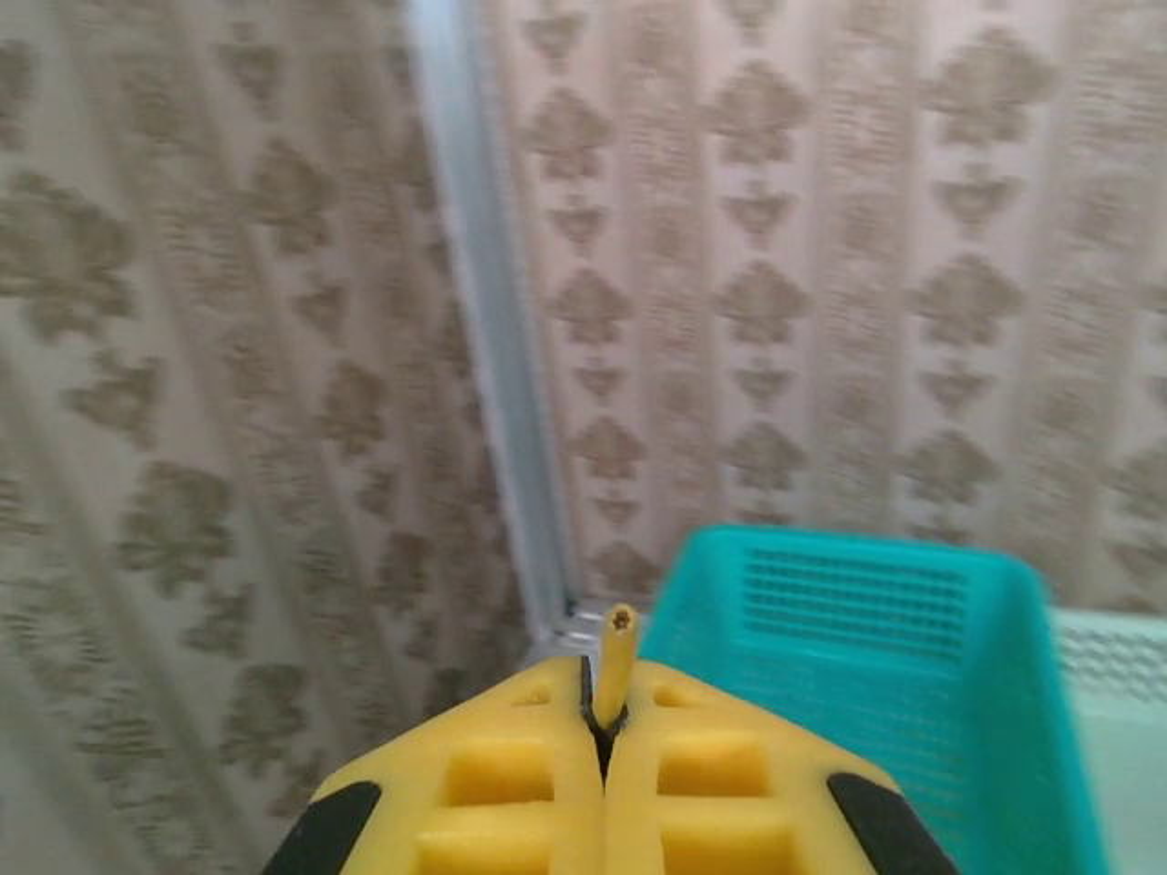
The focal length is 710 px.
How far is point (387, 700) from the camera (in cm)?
52.1
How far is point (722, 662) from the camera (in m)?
0.61
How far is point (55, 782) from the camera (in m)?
0.31
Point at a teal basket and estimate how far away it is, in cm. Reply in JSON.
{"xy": [908, 651], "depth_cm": 57.5}
